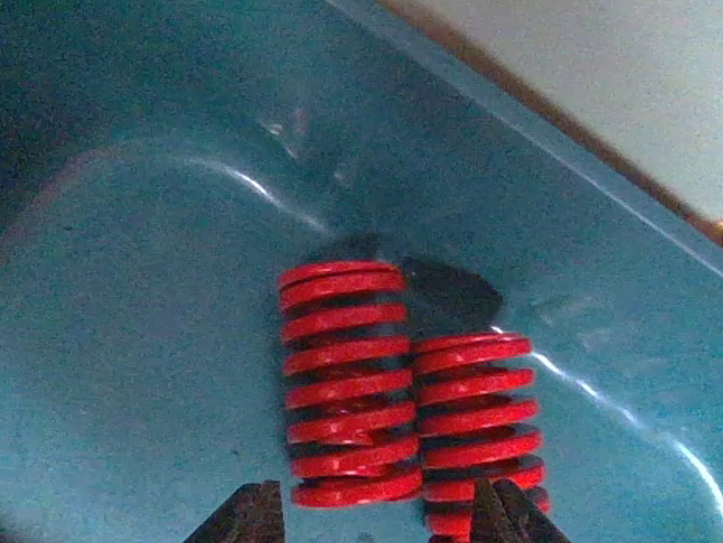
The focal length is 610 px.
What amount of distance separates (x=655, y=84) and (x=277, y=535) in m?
0.12

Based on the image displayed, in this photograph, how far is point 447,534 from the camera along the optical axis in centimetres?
14.2

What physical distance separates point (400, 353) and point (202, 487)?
0.06 metres

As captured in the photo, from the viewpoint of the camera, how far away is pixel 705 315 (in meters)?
0.13

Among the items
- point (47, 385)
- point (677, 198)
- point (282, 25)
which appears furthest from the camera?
point (677, 198)

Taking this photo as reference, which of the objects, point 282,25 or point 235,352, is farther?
point 235,352

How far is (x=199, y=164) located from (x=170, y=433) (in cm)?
6.6

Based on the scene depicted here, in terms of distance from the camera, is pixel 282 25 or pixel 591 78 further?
pixel 591 78

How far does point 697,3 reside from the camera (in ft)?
0.37

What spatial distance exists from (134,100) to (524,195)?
0.09 metres

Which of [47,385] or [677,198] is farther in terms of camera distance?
[677,198]

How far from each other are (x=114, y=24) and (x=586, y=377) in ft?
0.47

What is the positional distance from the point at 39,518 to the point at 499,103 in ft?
0.42

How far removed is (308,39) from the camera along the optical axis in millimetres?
112

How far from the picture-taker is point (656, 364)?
151mm

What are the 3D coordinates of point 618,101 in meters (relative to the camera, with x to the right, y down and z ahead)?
(0.061, -0.040, 0.144)

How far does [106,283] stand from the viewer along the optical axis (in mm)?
142

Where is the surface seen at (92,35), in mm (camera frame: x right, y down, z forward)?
(-50, -44, 115)

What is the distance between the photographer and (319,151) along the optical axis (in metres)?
0.14

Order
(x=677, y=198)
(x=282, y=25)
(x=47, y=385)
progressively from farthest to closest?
(x=677, y=198), (x=47, y=385), (x=282, y=25)

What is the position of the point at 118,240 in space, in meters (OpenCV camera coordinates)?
(-0.058, -0.007, 0.145)

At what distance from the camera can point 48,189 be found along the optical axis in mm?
141

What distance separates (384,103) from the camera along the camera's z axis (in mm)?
117
